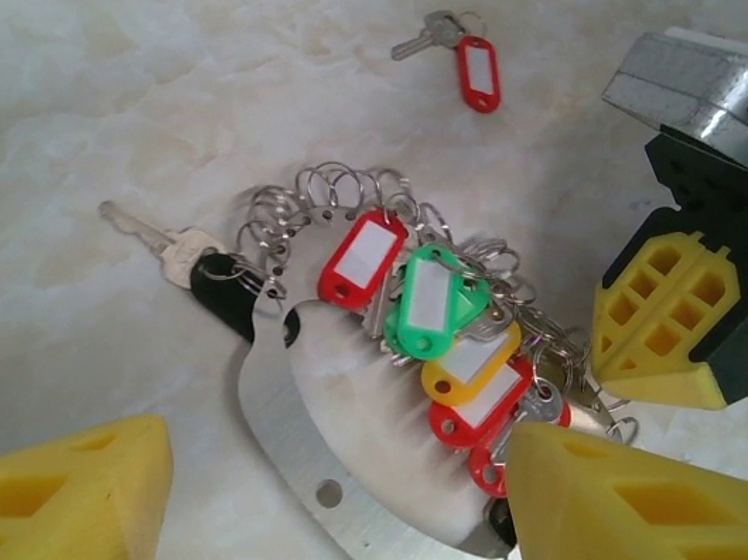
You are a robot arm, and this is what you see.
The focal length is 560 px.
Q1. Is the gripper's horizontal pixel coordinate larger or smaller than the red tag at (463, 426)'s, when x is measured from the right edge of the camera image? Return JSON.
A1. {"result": "larger"}

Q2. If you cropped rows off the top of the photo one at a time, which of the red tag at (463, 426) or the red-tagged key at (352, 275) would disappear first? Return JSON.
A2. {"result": "the red-tagged key"}

